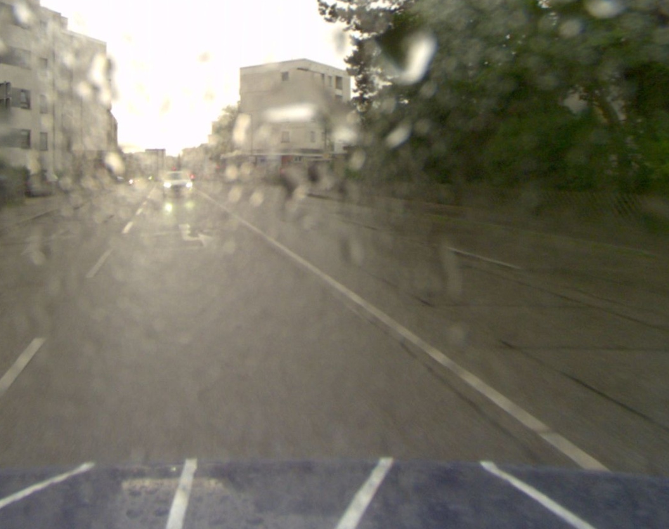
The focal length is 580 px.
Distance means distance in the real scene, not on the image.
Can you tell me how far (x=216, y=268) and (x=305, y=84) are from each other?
2821 inches

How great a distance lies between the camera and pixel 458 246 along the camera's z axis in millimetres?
13315

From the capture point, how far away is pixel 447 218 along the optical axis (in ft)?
64.0

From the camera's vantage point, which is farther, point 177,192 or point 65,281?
point 177,192

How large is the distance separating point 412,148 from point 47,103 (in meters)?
27.5

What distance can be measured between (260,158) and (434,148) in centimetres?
4593

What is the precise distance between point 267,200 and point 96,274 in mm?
19767

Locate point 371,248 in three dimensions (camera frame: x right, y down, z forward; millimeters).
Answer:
(614, -362, 12254)

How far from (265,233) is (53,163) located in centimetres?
3328

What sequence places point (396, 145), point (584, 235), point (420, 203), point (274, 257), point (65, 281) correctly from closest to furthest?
point (65, 281) < point (274, 257) < point (584, 235) < point (420, 203) < point (396, 145)

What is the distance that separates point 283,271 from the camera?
914cm

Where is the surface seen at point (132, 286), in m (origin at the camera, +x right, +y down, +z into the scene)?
(-2.86, 0.35, 7.89)

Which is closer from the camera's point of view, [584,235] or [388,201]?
[584,235]

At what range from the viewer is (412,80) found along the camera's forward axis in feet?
77.3

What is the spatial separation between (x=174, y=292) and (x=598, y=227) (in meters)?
12.3

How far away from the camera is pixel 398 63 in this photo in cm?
2564

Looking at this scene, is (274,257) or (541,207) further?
(541,207)

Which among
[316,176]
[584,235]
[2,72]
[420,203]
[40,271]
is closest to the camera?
[40,271]

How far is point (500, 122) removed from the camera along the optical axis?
2156 cm

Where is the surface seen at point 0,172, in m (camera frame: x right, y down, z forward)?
(-13.76, -3.56, 21.24)

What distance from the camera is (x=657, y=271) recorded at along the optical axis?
1121 centimetres

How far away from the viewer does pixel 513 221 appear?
61.7 feet

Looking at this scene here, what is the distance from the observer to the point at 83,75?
62892 mm
